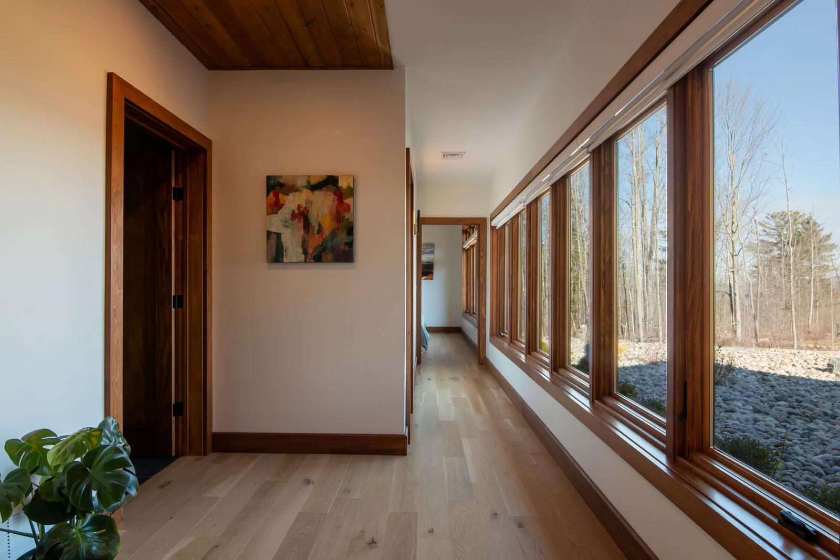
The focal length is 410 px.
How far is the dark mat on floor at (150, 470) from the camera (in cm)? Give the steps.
Edge pixels: (135, 470), (178, 458)
Actual size ≈ 29.0 cm
Size in the image = √((178 - 135)² + (470 - 458)²) = 45 px
Distance = focal length · actual size / size in the image = 410 · 29.0 / 45 = 264.2 cm
